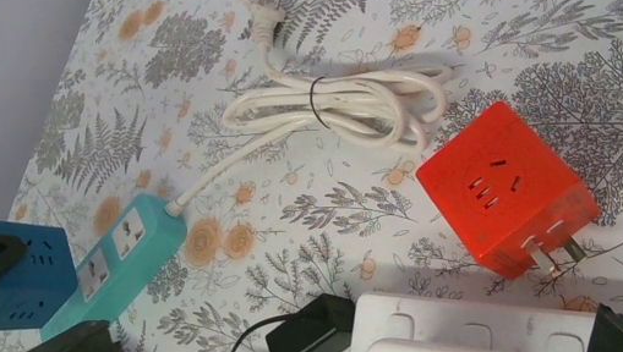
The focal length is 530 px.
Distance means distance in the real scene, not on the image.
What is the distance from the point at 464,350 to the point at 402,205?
14.4 cm

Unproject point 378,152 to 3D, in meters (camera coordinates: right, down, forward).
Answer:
(0.047, -0.017, 0.360)

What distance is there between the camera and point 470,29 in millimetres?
346

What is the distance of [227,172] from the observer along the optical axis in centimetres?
44.6

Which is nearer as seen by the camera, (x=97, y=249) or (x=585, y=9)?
(x=585, y=9)

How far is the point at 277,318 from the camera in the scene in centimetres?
29.1

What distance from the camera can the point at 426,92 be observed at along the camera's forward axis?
32.6cm

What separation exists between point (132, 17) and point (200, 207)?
0.303 m

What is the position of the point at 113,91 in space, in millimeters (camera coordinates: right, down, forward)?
(-221, -96, 606)

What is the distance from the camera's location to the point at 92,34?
0.684 m

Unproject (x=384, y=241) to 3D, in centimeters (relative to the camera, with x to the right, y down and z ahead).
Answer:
(4.8, 4.2, 33.5)

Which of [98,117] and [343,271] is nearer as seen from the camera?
[343,271]

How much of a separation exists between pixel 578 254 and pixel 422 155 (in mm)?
125

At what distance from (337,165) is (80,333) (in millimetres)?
295

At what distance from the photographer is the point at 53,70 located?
0.743 m

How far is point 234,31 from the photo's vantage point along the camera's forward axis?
19.89 inches

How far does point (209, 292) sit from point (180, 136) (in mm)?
160

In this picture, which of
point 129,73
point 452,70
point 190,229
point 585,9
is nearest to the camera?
point 585,9

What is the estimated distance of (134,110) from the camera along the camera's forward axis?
1.851 ft

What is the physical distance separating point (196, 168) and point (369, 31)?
7.59 inches

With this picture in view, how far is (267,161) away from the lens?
42.2cm

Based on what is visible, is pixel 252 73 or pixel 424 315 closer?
pixel 424 315

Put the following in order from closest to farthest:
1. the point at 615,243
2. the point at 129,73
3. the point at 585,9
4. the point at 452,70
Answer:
the point at 615,243
the point at 585,9
the point at 452,70
the point at 129,73
